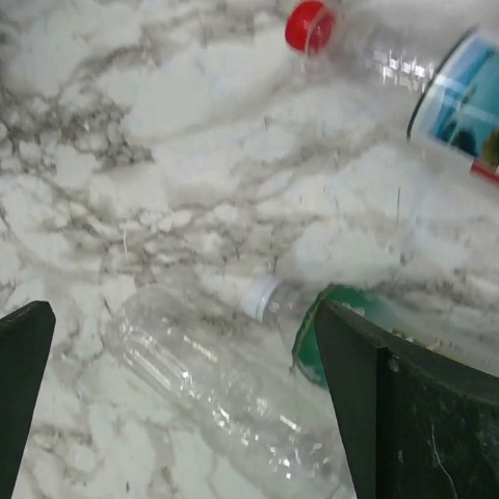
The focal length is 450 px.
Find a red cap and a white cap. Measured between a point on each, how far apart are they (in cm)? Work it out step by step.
Red cap: pixel (300, 38), depth ~ 27.3 cm
White cap: pixel (267, 283), depth ~ 32.8 cm
Difference in the image plane ~ 15.3 cm
Depth difference = 32.8 - 27.3 = 5.5 cm
Straight-line distance = sqrt(difference in the image plane**2 + depth difference**2) = sqrt(15.3**2 + 5.5**2) = 16.3 cm
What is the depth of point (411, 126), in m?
0.236
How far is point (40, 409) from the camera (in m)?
0.455
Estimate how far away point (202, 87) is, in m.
0.360
